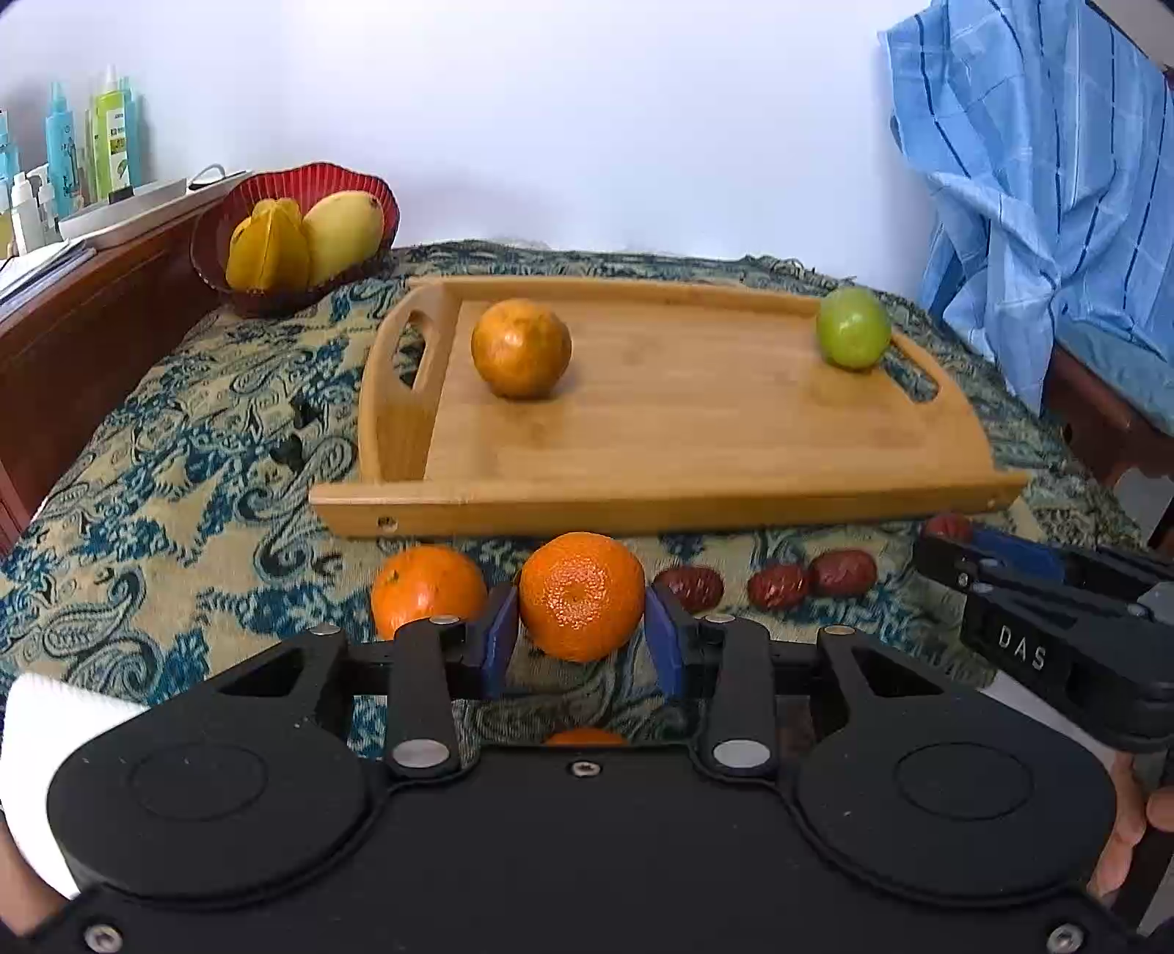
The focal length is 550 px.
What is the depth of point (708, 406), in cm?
30.8
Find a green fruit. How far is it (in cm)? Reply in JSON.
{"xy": [853, 329], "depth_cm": 33.9}
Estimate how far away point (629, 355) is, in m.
0.348
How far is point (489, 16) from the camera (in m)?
0.494
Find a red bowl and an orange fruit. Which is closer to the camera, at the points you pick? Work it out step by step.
Red bowl: pixel (315, 180), depth ≈ 49.2 cm
Orange fruit: pixel (580, 588), depth ≈ 13.9 cm
Comparison: 13.9 < 49.2
Closer to the camera: orange fruit
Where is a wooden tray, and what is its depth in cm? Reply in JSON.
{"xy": [698, 409], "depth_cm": 30.5}
